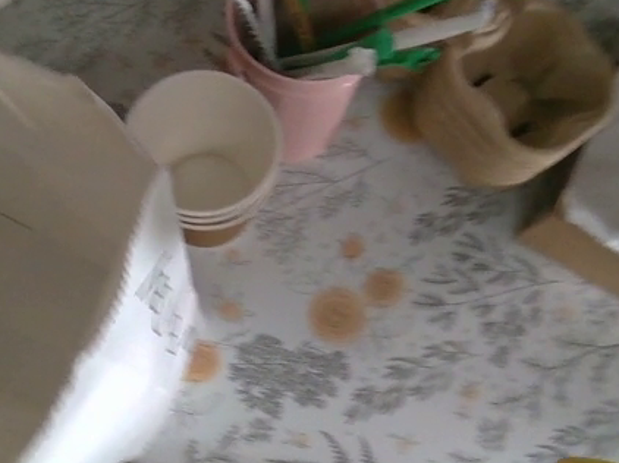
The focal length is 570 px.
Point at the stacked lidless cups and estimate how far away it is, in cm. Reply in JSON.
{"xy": [209, 151], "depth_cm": 40.0}
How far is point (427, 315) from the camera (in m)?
0.43
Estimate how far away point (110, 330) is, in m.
0.15
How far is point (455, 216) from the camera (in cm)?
44.5
